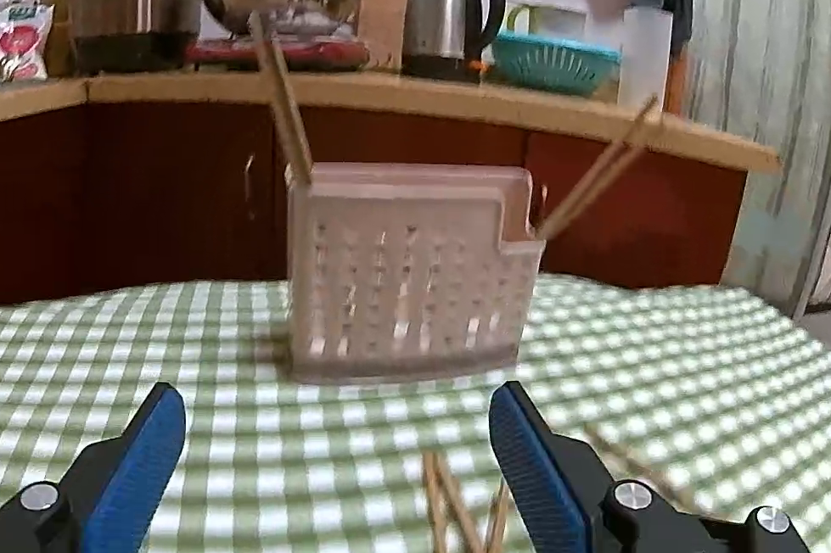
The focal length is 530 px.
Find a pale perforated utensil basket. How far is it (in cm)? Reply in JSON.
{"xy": [416, 265], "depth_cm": 33.8}
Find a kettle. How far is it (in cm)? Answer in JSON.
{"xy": [449, 27], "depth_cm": 83.2}
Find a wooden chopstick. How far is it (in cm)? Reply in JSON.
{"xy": [435, 498], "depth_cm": 26.8}
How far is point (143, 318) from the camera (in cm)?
44.1
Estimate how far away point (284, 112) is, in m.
0.294
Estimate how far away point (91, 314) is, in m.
0.439
